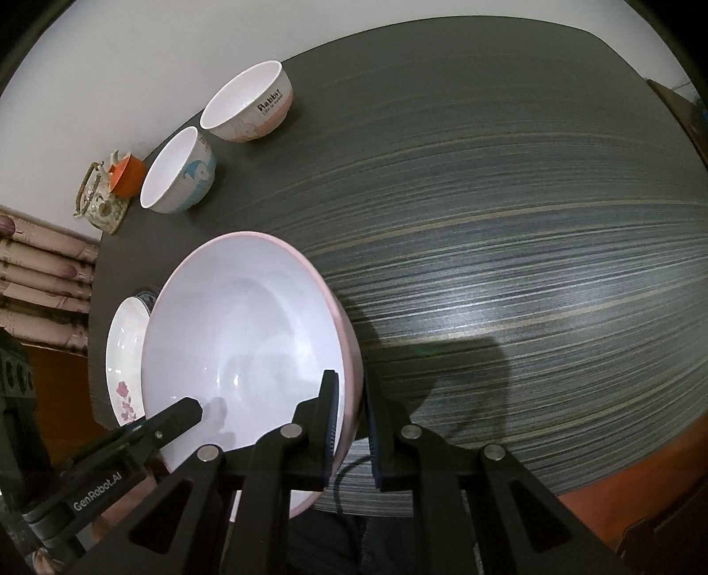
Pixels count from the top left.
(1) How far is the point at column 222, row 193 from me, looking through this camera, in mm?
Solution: 248 millimetres
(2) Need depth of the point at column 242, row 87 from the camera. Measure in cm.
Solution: 21.7 centimetres
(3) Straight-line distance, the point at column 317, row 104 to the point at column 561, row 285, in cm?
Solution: 27.3 centimetres
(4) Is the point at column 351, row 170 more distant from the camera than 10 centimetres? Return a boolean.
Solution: true
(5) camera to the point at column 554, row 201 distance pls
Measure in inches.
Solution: 5.5 inches
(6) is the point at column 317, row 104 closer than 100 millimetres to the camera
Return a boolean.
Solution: false
